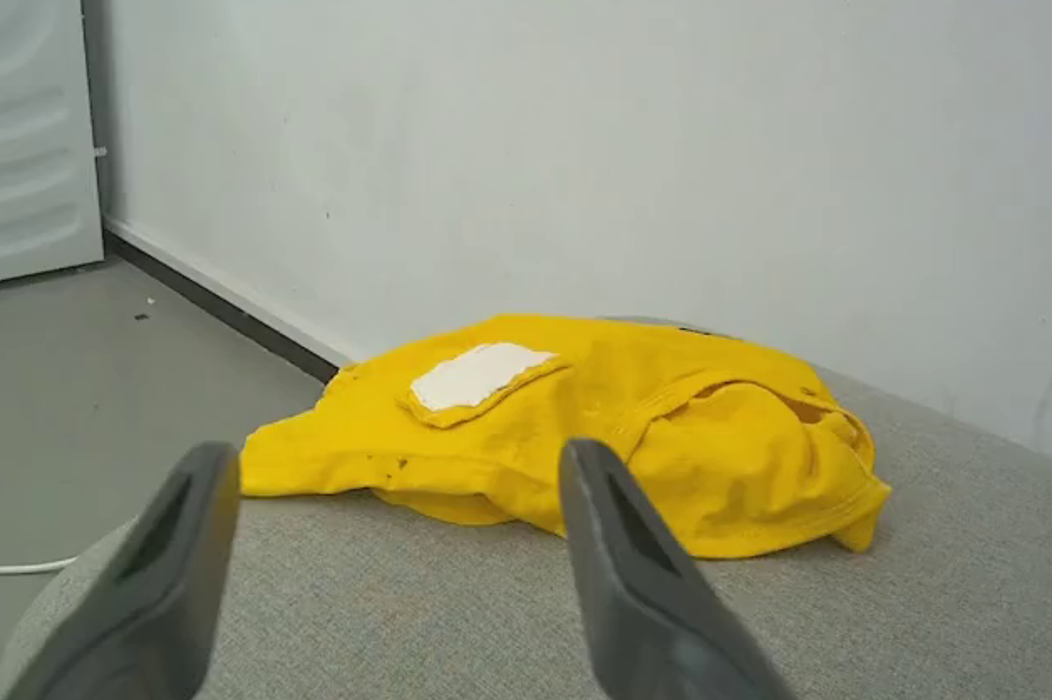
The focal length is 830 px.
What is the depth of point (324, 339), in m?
1.208
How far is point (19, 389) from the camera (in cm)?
116.8
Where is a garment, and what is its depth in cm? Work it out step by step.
Location: (438, 427)
Endpoints: (323, 392), (872, 467)
Size in pixels = sqrt((872 - 323)^2 + (467 - 392)^2) = 554 px
True size: about 27.2 cm
Depth = focal length * true size / size in pixels = 830 * 27.2 / 554 = 40.8 cm
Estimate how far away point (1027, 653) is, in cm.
30.2
